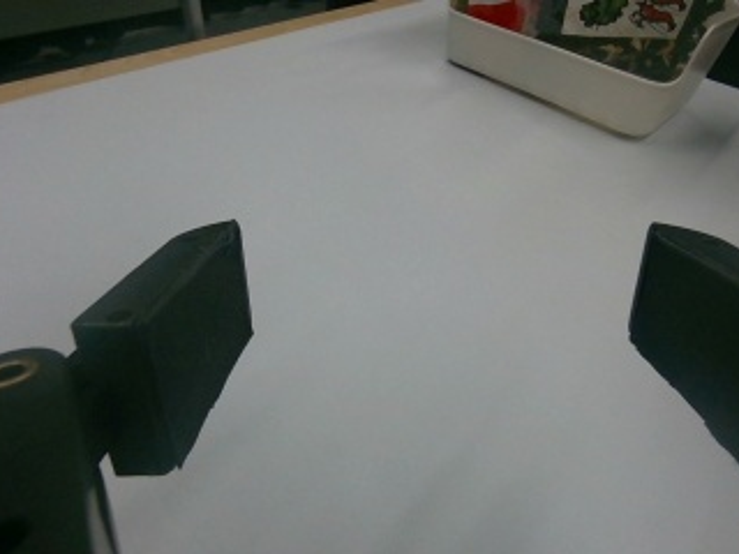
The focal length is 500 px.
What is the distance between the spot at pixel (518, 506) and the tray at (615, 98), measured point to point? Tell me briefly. Somewhere around 33.9 cm.
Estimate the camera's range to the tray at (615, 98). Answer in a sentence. That's 38.8 cm.
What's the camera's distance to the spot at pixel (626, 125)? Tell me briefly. Maybe 39.6 cm.
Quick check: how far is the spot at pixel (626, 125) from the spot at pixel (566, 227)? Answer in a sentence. I'd say 15.3 cm.
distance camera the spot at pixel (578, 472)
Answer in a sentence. The camera is 19.5 cm from the spot at pixel (578, 472).
